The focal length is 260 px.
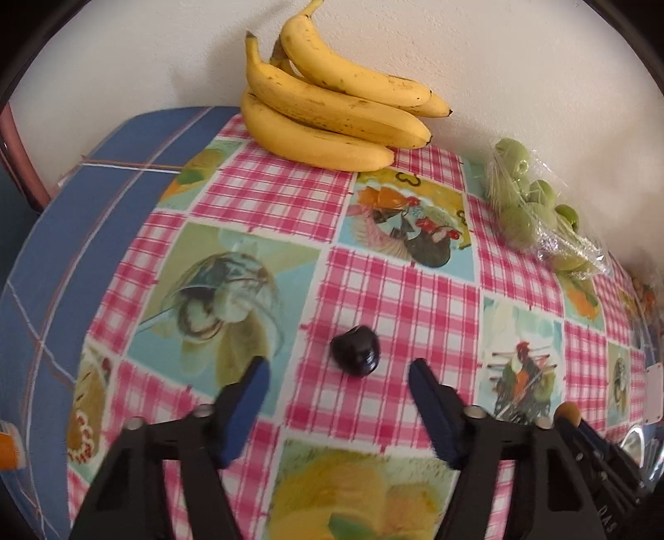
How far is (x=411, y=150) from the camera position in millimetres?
260

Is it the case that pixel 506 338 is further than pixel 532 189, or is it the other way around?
pixel 532 189

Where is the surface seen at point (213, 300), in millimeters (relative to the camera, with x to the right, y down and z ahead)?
(-81, 5, 156)

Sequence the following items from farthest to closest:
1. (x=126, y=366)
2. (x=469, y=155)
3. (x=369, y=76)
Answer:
(x=469, y=155) → (x=369, y=76) → (x=126, y=366)

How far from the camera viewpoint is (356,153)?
0.668 feet

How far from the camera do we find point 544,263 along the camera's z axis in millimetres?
215

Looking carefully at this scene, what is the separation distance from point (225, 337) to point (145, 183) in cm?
20.1

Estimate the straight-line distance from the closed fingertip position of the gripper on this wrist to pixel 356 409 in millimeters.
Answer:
38

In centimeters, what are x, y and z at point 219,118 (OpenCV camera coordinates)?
(-15.5, -23.1, 25.5)

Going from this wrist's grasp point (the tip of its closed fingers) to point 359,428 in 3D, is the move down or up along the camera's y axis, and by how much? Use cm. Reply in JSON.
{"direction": "down", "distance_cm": 4.5}

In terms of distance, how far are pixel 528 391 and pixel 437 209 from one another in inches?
7.19

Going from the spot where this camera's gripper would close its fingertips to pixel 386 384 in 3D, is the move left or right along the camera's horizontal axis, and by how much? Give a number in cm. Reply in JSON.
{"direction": "right", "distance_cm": 3.1}

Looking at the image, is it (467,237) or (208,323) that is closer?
(208,323)

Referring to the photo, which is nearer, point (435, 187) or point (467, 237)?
point (467, 237)

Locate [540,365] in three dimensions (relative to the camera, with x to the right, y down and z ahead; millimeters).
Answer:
(178, 63, 164)

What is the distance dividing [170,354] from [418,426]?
16.6 cm

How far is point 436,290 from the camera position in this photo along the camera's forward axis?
179 mm

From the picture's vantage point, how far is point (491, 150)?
206 mm

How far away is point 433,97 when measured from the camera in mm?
200

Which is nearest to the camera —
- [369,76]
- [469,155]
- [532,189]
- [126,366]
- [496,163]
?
[126,366]

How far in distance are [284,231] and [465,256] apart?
0.490 ft

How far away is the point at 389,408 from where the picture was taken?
0.468 ft

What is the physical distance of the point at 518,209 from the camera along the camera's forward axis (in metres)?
0.173

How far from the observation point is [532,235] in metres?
0.178

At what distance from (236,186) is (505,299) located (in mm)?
254

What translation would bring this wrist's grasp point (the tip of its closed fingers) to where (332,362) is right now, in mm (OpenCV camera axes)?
(-2, 8, 20)

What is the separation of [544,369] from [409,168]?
241mm
